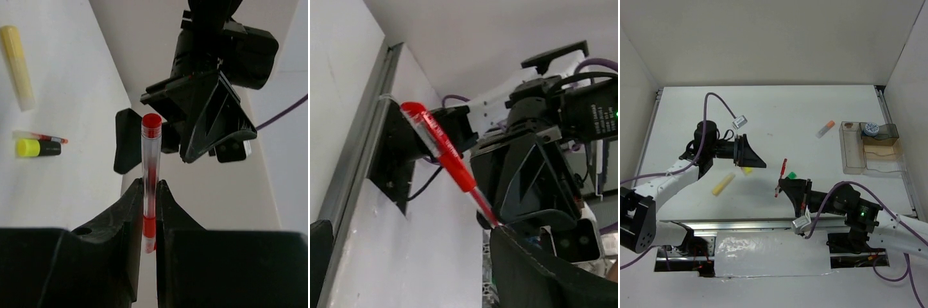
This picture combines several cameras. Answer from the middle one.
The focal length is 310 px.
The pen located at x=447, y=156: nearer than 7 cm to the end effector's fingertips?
yes
